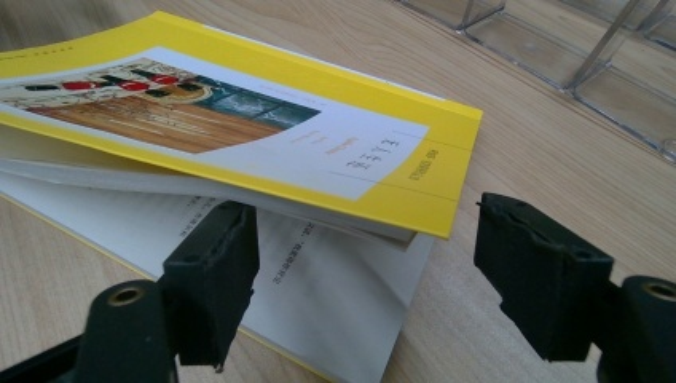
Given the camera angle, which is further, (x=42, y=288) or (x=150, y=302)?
(x=42, y=288)

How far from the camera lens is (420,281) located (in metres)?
0.144

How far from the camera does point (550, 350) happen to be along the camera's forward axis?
7.1 centimetres

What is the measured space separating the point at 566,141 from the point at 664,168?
1.87 inches

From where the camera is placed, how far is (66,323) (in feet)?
0.436

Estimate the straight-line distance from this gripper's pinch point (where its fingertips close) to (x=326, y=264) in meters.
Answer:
0.046

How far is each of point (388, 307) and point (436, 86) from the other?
0.139 m

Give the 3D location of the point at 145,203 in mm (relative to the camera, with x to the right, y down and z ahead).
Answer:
(-91, 6, 164)

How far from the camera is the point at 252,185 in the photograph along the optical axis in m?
0.090

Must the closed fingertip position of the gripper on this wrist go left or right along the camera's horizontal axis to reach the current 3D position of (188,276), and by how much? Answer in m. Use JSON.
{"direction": "left", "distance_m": 0.037}

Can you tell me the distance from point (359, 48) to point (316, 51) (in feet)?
0.096

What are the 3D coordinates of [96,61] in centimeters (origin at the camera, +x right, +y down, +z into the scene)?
(-12.3, -6.6, 17.5)

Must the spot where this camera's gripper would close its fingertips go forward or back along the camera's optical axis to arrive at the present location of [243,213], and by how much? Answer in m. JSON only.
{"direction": "back", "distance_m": 0.025}

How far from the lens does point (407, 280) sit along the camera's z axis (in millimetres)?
144

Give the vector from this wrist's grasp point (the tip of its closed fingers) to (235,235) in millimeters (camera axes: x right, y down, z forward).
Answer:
(-32, 3, -34)

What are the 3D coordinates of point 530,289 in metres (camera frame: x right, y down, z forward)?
(0.043, 0.022, 0.077)

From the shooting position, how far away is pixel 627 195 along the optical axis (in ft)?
0.555

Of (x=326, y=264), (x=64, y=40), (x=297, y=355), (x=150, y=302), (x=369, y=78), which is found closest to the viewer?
(x=150, y=302)

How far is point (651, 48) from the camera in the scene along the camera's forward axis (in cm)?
23.6

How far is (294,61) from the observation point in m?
0.216

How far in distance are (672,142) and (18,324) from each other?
31.9cm

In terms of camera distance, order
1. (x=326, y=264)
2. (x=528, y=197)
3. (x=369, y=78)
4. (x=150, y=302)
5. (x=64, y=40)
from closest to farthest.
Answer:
(x=150, y=302), (x=326, y=264), (x=528, y=197), (x=369, y=78), (x=64, y=40)

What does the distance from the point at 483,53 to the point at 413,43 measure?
1.87 inches

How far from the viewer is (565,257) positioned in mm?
68

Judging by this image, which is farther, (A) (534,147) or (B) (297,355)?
(A) (534,147)

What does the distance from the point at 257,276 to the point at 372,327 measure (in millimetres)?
51
